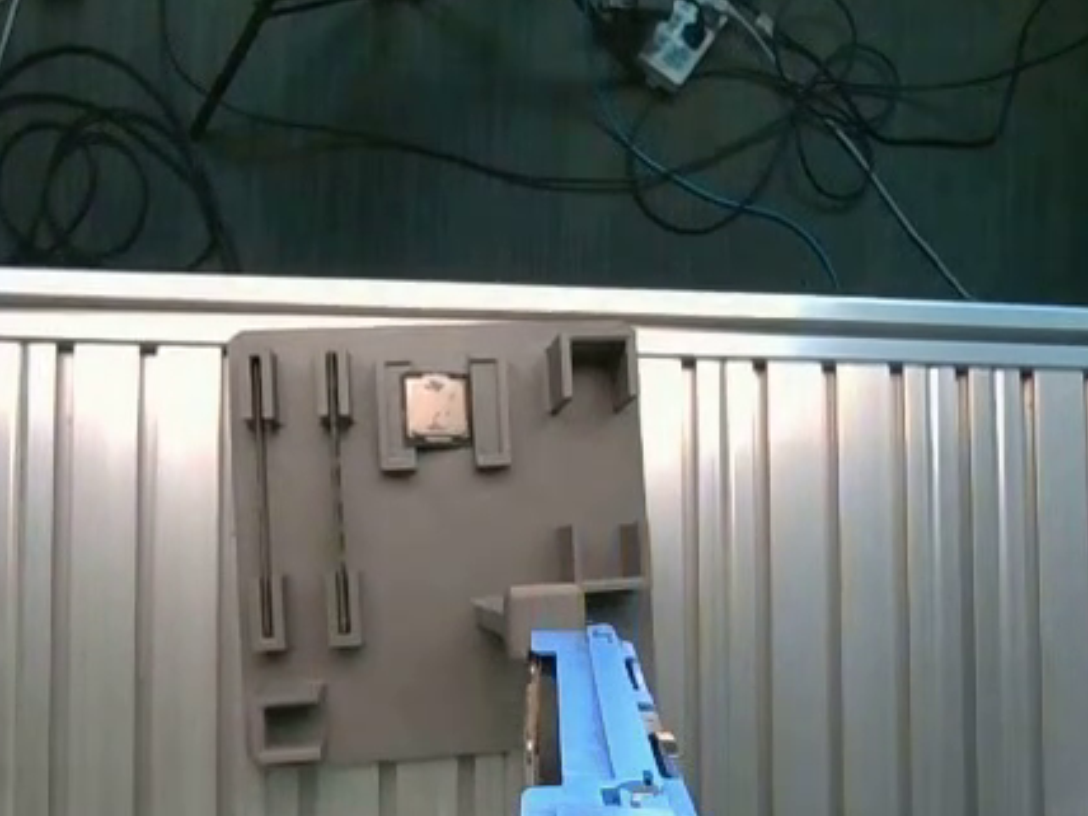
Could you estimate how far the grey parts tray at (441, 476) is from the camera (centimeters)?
~50.9 centimeters

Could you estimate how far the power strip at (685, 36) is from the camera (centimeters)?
~144.4 centimeters

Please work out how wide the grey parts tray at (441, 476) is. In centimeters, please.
~20.1 centimeters

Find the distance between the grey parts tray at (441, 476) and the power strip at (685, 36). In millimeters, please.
~1189 millimeters

